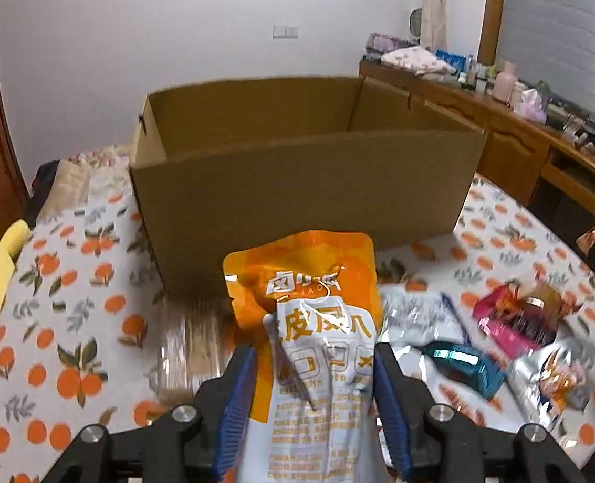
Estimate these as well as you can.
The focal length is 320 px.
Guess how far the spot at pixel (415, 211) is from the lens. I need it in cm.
About 28.7 cm.
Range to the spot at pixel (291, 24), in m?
About 1.768 m.
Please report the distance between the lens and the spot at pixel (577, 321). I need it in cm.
About 23.2 cm.
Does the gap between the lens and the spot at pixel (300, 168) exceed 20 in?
No.
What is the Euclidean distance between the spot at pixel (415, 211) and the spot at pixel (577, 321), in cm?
About 21.6 cm.
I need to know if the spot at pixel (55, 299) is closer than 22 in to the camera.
Yes.
